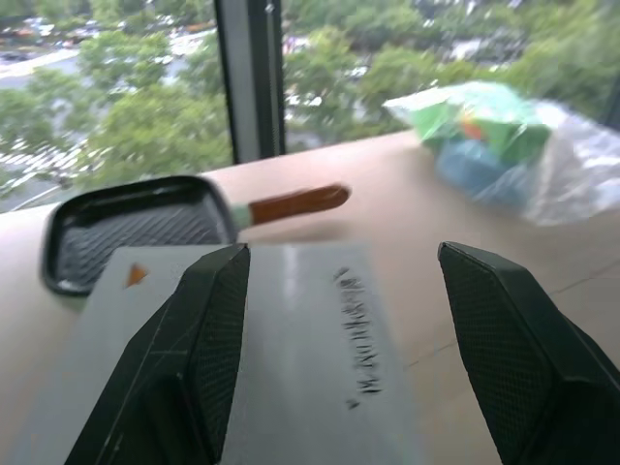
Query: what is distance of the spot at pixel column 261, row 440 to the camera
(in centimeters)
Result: I'd estimate 10.1 centimeters.
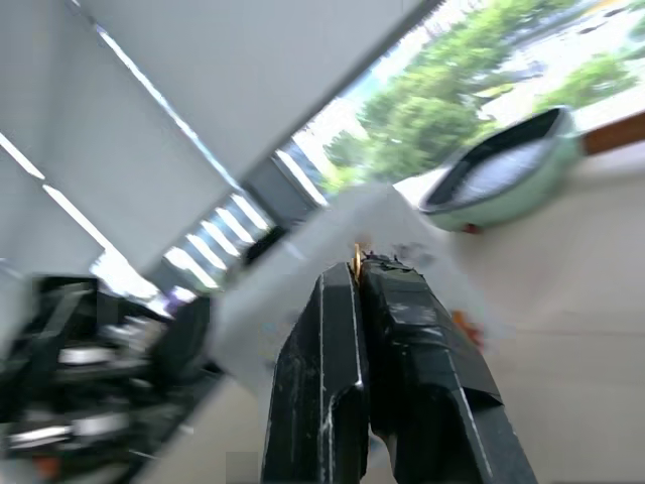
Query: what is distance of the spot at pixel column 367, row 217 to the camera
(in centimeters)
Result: I'd estimate 24.0 centimeters.
